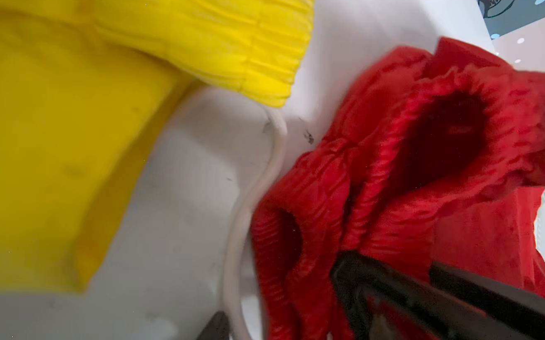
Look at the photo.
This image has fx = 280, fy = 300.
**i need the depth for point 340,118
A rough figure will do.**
Roughly 13 centimetres.

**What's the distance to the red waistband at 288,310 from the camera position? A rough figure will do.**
Roughly 11 centimetres.

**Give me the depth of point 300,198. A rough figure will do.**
Roughly 10 centimetres.

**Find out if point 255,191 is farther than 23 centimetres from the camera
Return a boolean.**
False

